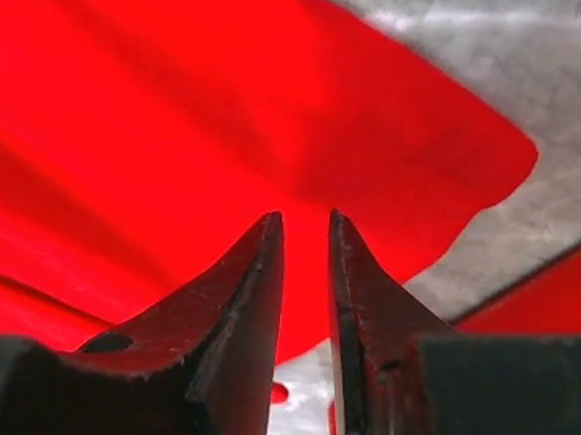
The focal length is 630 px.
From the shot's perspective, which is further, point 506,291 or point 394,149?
point 506,291

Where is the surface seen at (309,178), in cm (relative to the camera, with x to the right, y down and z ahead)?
(0.5, -1.1, 16.7)

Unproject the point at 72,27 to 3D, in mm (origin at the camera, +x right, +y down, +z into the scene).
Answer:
(-45, -39, 130)

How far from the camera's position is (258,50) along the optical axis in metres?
0.137

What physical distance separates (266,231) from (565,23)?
0.087m

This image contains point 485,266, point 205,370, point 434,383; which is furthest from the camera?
point 485,266

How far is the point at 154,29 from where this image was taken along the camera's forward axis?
131mm

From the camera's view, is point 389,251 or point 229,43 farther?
point 389,251

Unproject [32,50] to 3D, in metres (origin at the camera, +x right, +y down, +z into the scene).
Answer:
(-0.055, -0.035, 0.133)

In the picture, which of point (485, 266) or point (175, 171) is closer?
point (175, 171)

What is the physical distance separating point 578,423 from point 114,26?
4.79 inches

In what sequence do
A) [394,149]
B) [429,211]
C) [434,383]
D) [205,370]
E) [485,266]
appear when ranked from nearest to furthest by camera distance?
[434,383] → [205,370] → [394,149] → [429,211] → [485,266]

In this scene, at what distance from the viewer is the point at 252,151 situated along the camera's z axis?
0.524ft

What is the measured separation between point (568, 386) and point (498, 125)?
0.457 ft

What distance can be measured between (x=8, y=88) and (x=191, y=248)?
0.068 m

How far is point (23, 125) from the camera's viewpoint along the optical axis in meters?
0.148

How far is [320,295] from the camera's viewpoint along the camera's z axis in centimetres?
21.0

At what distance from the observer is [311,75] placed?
14.2 centimetres

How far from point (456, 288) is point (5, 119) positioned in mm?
155

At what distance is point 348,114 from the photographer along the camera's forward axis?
15.1 cm

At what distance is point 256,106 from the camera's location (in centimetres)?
14.8

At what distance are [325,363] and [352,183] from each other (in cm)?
10.8

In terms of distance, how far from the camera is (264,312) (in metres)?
0.113
